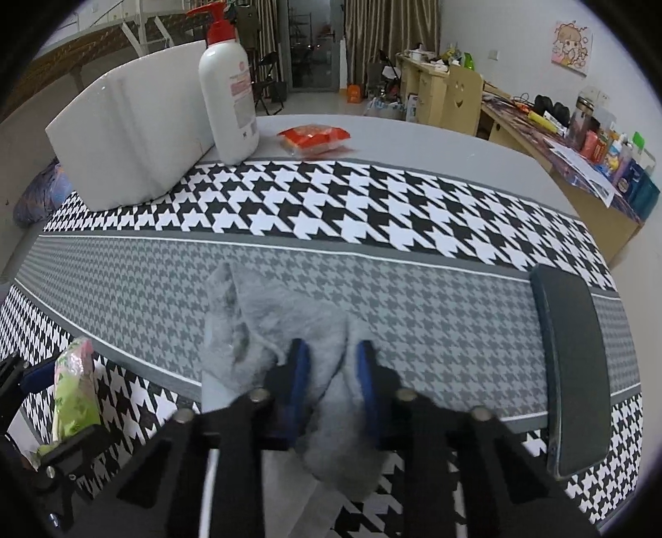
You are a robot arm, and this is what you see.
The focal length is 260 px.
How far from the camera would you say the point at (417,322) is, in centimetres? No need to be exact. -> approx. 14 cm
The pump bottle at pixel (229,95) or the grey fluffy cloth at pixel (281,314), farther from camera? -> the pump bottle
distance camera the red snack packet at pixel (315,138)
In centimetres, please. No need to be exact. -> approx. 23 cm
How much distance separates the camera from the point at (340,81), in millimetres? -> approx. 2747 mm
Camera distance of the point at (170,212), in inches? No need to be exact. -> approx. 8 in
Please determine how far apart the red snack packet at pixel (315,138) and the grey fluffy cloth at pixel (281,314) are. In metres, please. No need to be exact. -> approx. 0.20 m
